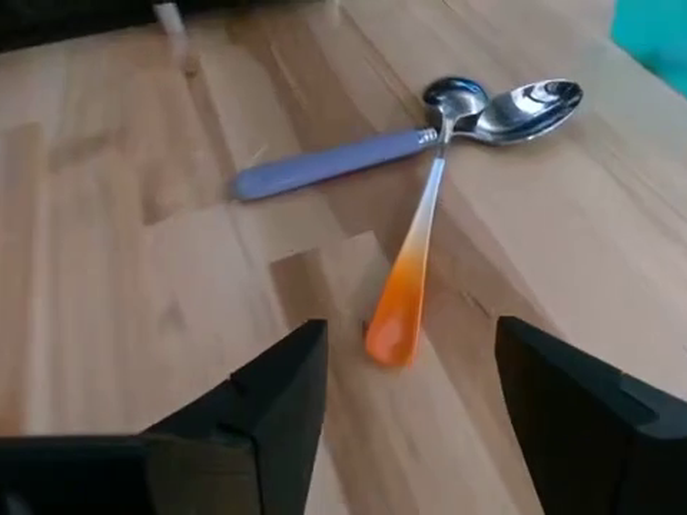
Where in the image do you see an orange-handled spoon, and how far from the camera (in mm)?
(408,272), 170 mm

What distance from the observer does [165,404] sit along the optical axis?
15.4 centimetres

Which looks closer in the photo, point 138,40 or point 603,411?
point 603,411

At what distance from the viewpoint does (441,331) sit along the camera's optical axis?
0.529 feet

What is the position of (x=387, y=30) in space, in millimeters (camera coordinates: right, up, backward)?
(27, 140, -285)

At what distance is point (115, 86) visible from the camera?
26.7cm

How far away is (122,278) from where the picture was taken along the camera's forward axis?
0.610 ft

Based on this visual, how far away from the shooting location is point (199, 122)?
0.794 feet

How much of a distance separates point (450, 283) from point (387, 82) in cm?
13.3

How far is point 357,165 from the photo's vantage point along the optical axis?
0.21 m

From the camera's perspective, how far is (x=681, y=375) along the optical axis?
14.5 centimetres

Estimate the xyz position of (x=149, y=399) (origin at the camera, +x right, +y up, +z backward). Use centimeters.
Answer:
(-6.3, -4.7, -15.5)

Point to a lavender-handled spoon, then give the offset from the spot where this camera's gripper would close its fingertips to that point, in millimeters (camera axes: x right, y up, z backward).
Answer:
(334, 160), offset (-21, 62, -101)

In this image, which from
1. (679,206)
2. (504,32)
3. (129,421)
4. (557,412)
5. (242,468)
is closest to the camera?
(242,468)

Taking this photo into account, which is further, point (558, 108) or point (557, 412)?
point (558, 108)

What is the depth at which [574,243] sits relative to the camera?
0.587ft

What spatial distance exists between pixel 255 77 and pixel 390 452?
212mm

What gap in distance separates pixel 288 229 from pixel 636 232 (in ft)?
0.46

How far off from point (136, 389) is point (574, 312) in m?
0.15
